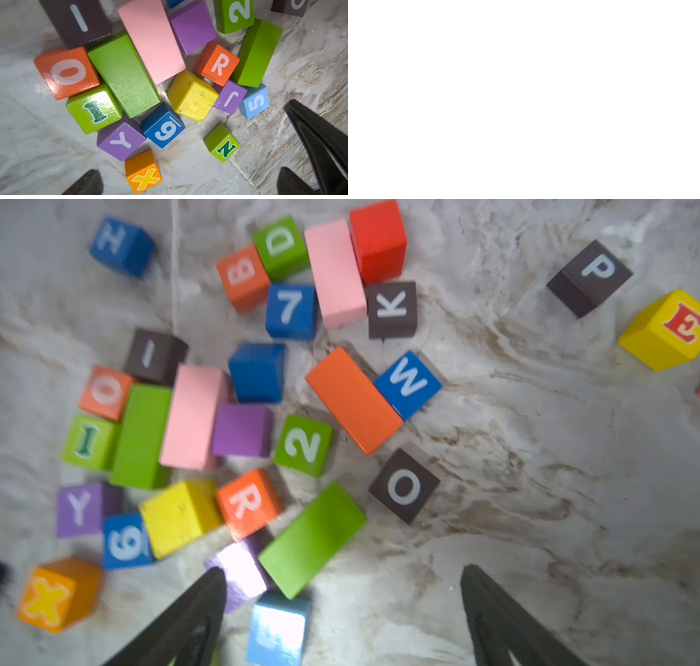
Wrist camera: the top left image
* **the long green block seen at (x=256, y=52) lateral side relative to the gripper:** Right.
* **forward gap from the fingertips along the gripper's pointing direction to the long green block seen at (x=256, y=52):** 10.3 centimetres.
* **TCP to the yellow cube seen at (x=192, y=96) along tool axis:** 6.2 centimetres.
